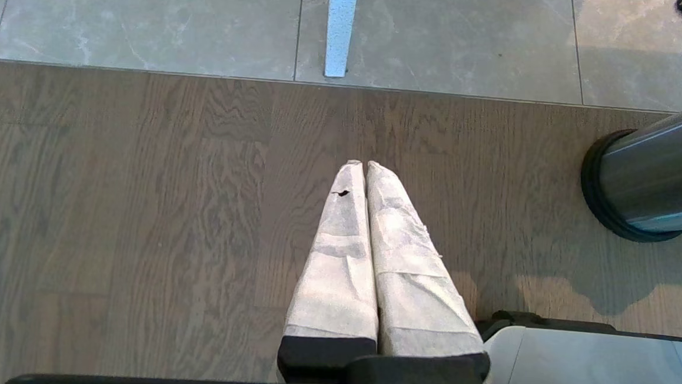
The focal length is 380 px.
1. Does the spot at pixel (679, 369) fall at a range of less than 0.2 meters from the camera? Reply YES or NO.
NO.
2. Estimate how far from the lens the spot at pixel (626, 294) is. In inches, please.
29.2 inches.
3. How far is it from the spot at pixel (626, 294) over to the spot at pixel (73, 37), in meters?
1.216 meters.
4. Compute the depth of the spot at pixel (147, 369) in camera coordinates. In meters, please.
0.642 meters.
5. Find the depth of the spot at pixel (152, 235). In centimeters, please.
69.4 centimeters.
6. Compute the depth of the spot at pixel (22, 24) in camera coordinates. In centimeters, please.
76.8 centimeters.
